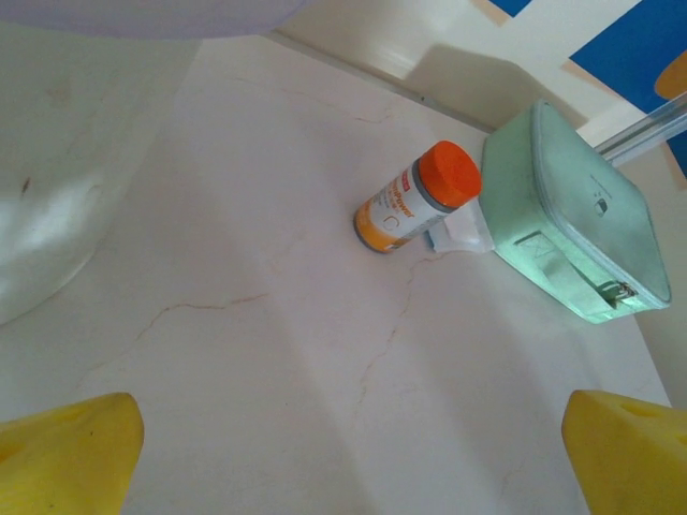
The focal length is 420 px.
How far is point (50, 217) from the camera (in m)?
0.134
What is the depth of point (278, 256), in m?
0.331
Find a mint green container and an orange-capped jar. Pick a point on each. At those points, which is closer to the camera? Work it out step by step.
Mint green container: pixel (569, 222), depth ~ 44.1 cm
Orange-capped jar: pixel (442, 179), depth ~ 31.0 cm
Comparison: 31.0 < 44.1
Closer: orange-capped jar
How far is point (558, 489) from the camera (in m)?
0.403
